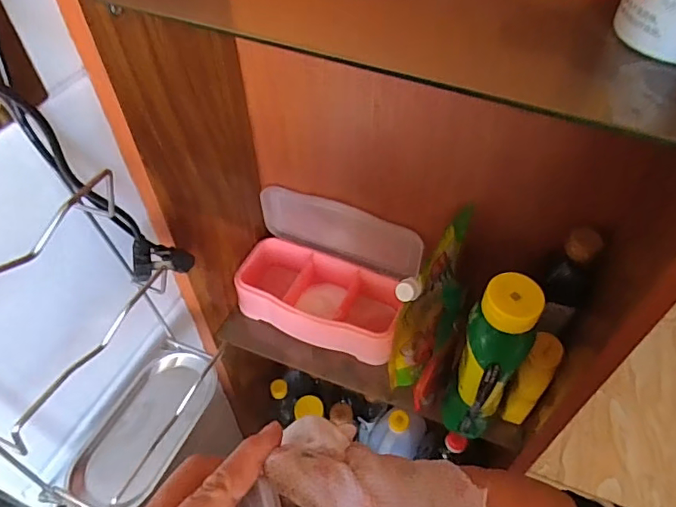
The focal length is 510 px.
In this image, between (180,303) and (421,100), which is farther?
(180,303)

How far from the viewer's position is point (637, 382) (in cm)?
145.8

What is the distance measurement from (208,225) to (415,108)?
0.27 m

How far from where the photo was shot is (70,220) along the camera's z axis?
0.43m

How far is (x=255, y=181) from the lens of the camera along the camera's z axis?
65.7 cm

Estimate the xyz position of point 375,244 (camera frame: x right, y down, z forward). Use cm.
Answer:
(4.9, -1.2, 65.5)

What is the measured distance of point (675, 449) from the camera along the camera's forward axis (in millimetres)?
1292

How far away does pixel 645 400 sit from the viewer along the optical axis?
4.624ft

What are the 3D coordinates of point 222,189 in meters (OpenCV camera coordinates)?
(-0.131, -0.074, 0.594)

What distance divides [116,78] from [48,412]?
30.7cm

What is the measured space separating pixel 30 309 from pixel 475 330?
0.38 metres

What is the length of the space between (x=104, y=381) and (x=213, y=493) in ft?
1.15

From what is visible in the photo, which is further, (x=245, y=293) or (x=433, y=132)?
(x=245, y=293)

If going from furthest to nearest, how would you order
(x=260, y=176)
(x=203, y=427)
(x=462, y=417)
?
(x=203, y=427), (x=260, y=176), (x=462, y=417)

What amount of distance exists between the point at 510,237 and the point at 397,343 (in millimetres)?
186

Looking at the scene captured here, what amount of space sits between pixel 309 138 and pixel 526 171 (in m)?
0.24

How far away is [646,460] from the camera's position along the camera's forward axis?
1.28 metres

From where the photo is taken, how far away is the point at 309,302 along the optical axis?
2.336ft

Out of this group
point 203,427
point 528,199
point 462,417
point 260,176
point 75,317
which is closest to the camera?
point 75,317

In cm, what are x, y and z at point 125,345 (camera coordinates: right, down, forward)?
(-22.6, 9.8, 56.0)

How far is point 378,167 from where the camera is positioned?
572 millimetres

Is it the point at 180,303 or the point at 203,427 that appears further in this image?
the point at 203,427

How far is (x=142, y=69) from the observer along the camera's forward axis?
1.393 feet
